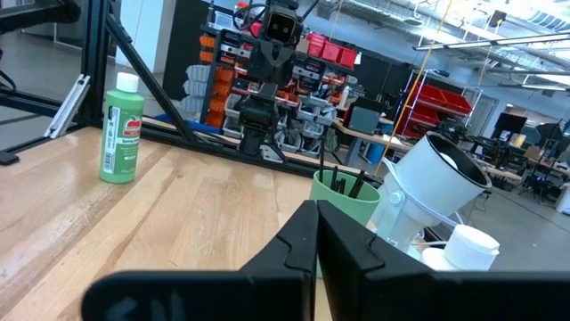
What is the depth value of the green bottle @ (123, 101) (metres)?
0.390 m.
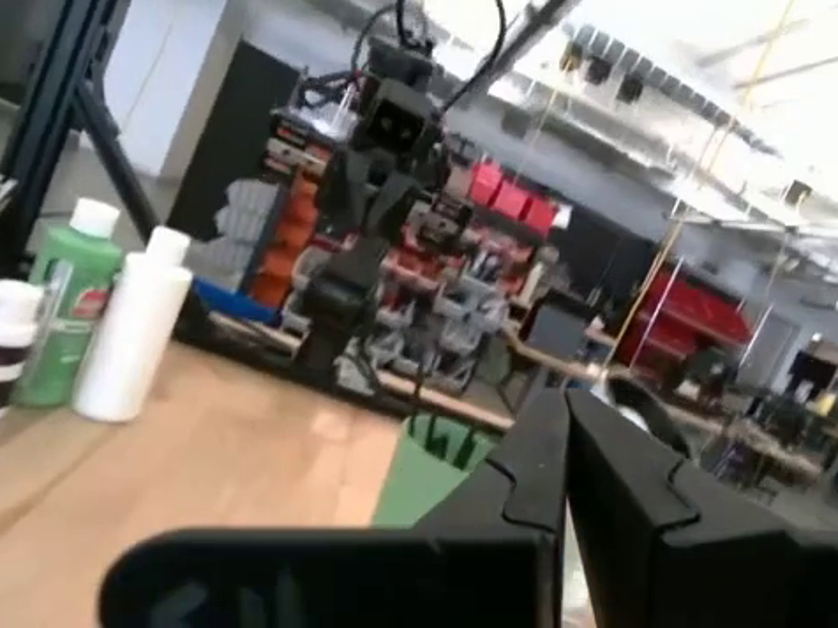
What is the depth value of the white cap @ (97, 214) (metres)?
0.431 m.
